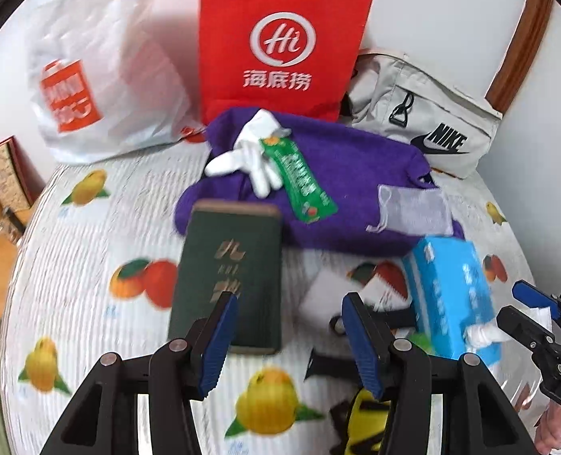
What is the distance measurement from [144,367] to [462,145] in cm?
52.7

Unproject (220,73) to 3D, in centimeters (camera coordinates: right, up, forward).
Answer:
(-8.7, 22.1, 29.5)

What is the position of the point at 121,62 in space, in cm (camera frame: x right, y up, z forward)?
(-17.3, 17.9, 17.9)

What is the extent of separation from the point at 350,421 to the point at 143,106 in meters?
0.407

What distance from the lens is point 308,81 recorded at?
319mm

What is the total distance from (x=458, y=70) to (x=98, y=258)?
0.785 m

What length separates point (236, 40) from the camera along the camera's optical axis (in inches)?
10.01

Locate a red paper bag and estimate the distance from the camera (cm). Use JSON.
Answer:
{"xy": [282, 49], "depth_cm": 27.2}

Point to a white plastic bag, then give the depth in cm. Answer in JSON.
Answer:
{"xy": [106, 89], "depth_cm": 19.3}

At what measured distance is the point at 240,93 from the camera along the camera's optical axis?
1.074 ft

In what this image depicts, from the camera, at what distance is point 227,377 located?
0.595 feet

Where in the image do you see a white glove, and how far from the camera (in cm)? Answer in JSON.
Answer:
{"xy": [250, 157], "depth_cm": 27.6}

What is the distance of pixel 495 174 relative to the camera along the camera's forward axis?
1.635 feet

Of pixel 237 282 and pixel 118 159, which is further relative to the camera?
pixel 118 159

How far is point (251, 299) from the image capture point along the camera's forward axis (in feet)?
0.535

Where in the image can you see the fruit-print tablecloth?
(73, 277)

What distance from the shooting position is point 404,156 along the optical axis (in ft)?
1.221

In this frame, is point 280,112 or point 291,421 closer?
point 291,421

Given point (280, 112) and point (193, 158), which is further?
point (280, 112)

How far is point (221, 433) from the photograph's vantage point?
5.82 inches

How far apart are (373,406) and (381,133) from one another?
1.286 feet

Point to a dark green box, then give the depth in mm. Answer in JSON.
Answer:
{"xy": [230, 269], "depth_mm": 173}

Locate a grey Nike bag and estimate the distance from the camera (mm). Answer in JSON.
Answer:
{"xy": [426, 125], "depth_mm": 336}
